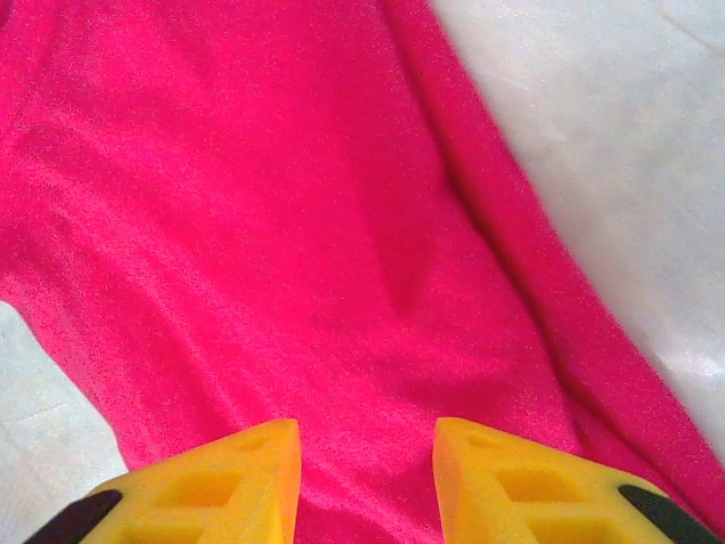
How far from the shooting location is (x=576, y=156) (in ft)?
0.343

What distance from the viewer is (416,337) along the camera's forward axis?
0.135 meters

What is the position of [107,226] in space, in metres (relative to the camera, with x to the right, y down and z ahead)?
(-0.102, -0.018, 0.177)

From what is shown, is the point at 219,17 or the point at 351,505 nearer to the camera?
the point at 219,17

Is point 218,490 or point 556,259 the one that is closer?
point 218,490

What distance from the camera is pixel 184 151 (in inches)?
5.94

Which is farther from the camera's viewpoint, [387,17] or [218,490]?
[387,17]

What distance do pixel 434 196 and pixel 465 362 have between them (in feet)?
0.159

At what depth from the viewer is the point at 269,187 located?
0.465ft

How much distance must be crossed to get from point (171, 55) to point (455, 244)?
0.355 feet

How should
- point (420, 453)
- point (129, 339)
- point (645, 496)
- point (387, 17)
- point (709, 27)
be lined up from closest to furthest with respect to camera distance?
point (645, 496), point (709, 27), point (387, 17), point (420, 453), point (129, 339)

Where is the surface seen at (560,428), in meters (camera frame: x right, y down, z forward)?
(0.054, 0.043, 0.122)

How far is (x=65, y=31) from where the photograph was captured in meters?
0.157

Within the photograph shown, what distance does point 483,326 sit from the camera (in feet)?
0.411

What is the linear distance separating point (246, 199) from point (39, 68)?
102mm

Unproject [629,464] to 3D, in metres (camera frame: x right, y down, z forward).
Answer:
(0.071, 0.052, 0.119)

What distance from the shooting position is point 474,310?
0.409 ft

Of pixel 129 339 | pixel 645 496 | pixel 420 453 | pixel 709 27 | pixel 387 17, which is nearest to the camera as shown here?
pixel 645 496

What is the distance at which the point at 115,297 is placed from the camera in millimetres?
189

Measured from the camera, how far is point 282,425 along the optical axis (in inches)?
3.35

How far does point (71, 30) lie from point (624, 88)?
176 millimetres

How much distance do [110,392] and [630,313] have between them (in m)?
0.222

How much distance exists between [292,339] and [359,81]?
0.285ft
